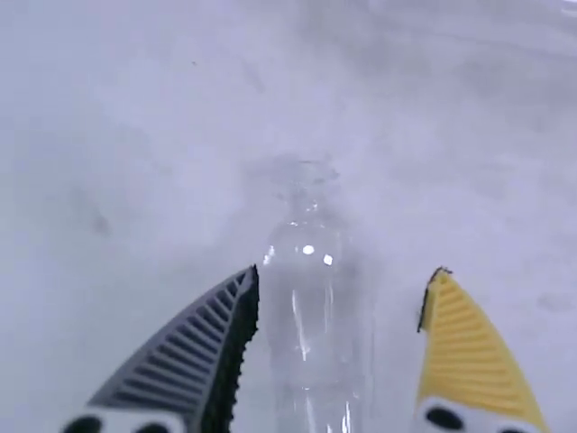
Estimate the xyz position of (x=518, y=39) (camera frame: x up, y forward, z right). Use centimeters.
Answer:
(5.4, 12.4, 7.0)

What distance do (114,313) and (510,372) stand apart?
15.9 centimetres

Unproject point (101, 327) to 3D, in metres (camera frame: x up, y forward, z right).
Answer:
(-0.050, 0.187, -0.087)

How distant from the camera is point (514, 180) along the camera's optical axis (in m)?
0.140

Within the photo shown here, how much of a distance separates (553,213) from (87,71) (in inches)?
6.75

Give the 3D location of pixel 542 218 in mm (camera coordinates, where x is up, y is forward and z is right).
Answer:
(0, 143, 88)

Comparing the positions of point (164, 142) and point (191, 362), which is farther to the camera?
point (164, 142)

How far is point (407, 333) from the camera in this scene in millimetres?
167

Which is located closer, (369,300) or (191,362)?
(191,362)

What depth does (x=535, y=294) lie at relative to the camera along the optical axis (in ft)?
0.503

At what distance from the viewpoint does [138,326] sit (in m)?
0.184

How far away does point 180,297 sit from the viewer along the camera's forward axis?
6.91 inches

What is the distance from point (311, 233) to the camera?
157 millimetres

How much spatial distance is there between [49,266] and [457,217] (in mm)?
171

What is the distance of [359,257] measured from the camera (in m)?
0.158

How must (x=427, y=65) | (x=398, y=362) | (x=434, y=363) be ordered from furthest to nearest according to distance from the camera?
1. (x=398, y=362)
2. (x=427, y=65)
3. (x=434, y=363)

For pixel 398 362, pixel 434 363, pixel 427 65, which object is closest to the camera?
pixel 434 363

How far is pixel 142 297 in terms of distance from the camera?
0.178m

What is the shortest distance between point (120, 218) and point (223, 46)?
0.261 feet

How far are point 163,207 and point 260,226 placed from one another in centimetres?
3.9

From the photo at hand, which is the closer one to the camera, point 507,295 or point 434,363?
point 434,363

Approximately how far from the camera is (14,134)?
15.9 centimetres

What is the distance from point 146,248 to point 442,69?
129 millimetres
